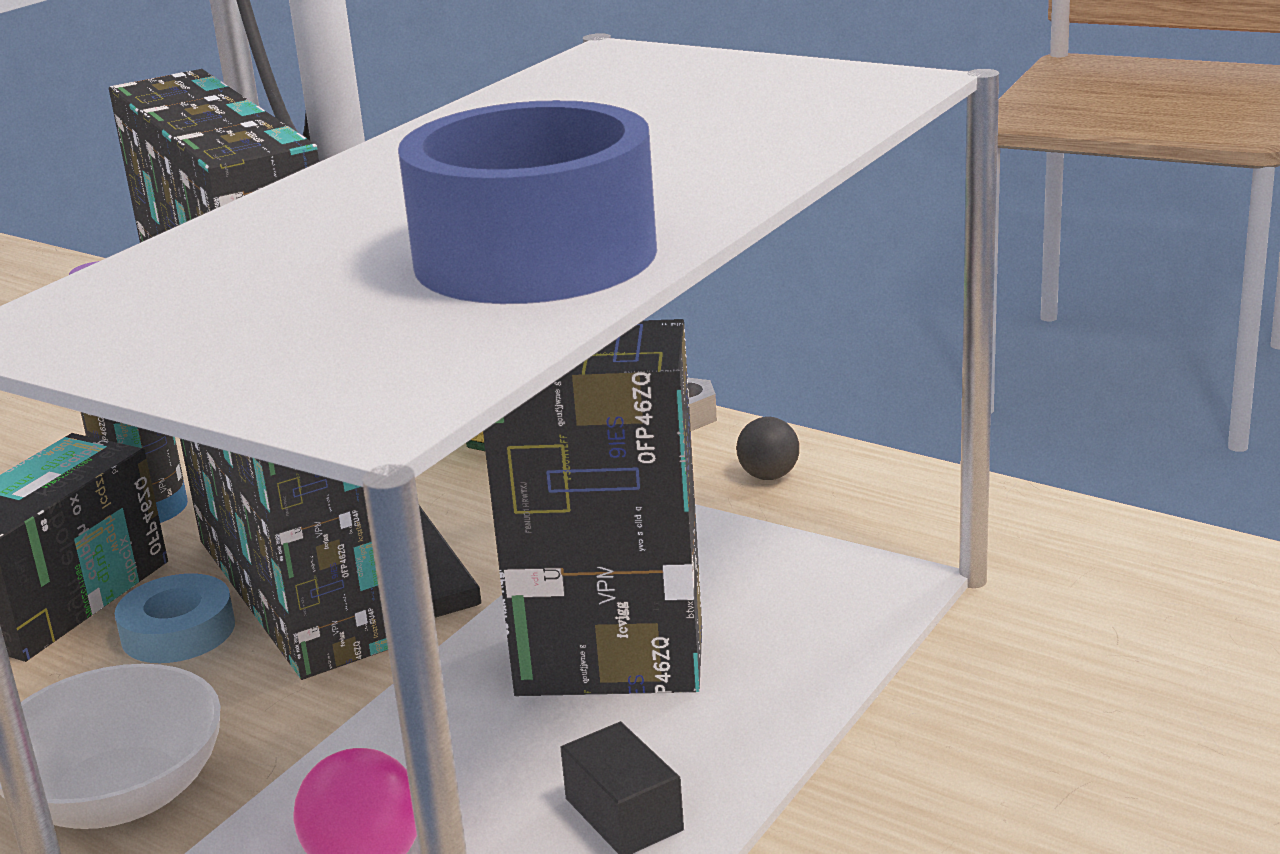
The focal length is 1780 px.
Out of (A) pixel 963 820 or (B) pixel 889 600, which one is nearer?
(A) pixel 963 820

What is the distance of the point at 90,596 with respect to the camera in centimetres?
102.7

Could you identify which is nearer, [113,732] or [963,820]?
[963,820]

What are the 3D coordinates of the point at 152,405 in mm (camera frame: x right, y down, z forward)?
(-161, -7, 589)

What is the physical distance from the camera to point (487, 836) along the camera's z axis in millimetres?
822

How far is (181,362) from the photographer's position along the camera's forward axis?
2.031 ft

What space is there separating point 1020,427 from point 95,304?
7.178 ft

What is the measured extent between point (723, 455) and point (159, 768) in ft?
1.399

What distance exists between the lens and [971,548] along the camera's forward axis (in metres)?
0.984

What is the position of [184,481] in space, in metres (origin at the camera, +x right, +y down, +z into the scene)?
(-0.300, 0.036, 1.176)

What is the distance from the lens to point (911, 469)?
3.689 feet

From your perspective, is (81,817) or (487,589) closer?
(81,817)

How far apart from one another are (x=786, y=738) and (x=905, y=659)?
3.78 inches

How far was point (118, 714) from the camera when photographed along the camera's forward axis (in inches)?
35.97

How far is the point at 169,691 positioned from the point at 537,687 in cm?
18.8

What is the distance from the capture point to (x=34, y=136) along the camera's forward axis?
4496 millimetres

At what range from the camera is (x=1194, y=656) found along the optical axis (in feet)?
3.028
